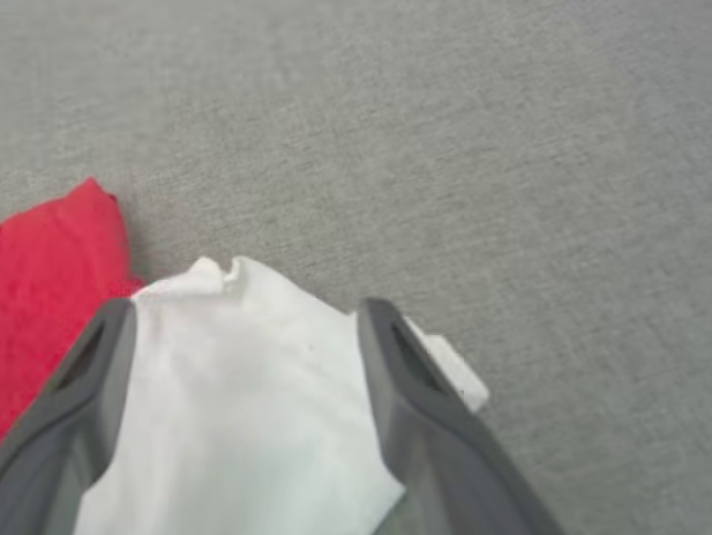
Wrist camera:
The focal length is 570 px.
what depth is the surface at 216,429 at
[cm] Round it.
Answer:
~13 cm
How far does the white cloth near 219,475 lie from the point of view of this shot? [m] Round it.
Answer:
~0.12 m
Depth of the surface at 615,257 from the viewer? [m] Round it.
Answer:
~0.18 m
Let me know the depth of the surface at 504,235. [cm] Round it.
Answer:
~18 cm
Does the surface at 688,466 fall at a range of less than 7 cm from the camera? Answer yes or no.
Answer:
no
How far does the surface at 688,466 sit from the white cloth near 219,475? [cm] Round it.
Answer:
~11 cm
